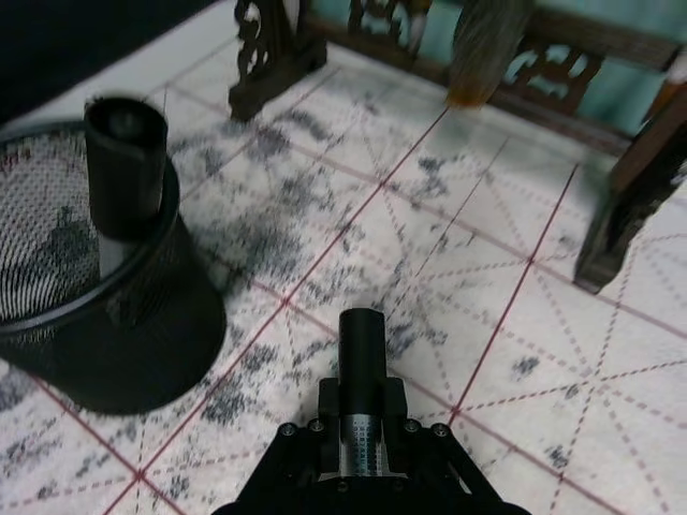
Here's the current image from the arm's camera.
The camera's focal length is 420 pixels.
From the camera's viewpoint, the closer of the point at x=410, y=405 and the holder @ x=119, y=343 is the holder @ x=119, y=343.
The point at x=73, y=358 is at a depth of 142 mm.
The point at x=590, y=464 lies at roughly 181 mm from the camera.
Of the point at x=594, y=354 and the point at x=56, y=469, the shallower in depth is the point at x=56, y=469.
The point at x=540, y=233 has a depth from the camera of 252 mm.
The z-distance from the camera to the point at x=342, y=380 is 163 mm.
